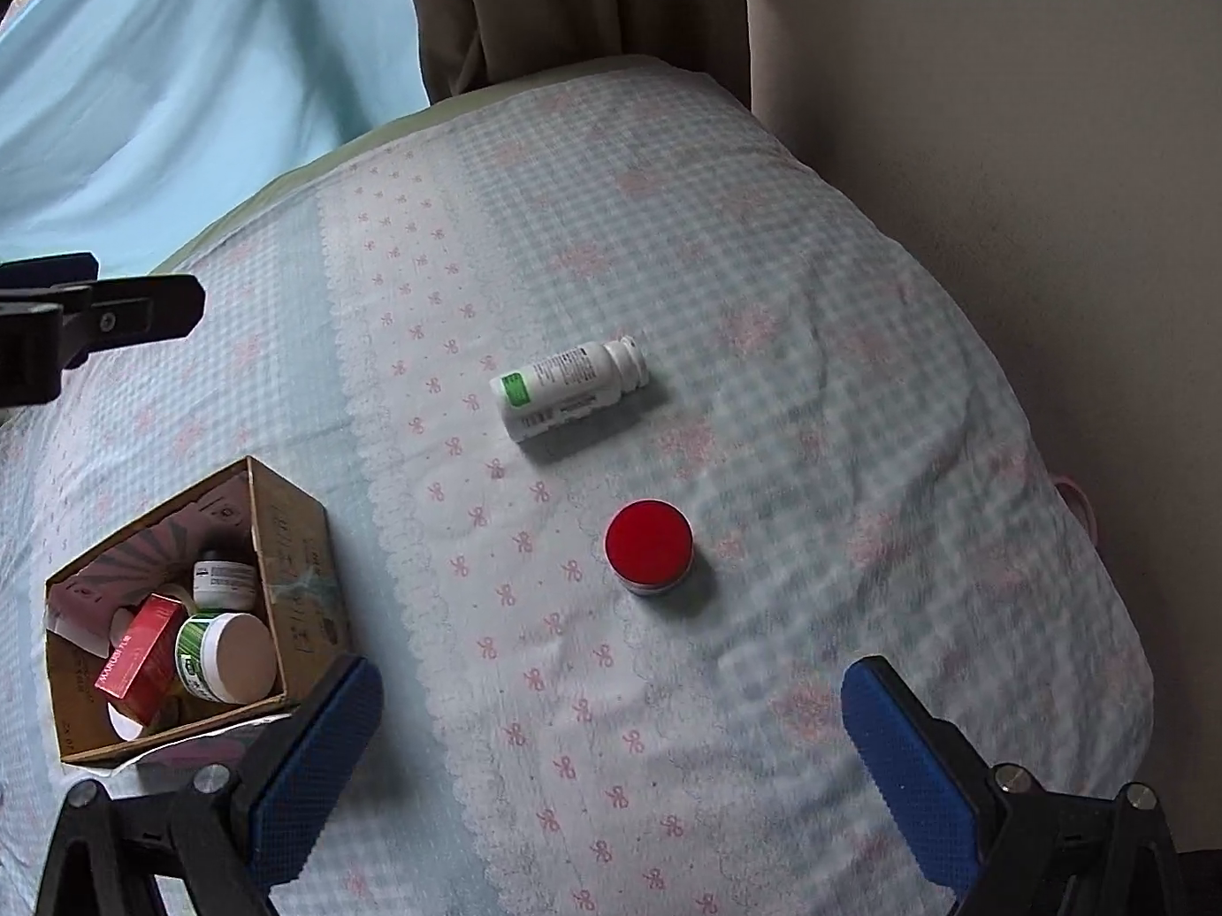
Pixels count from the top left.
the bottle at (571,384) measured width: 4.6 cm
length of the bottle at (571,384): 10.5 cm
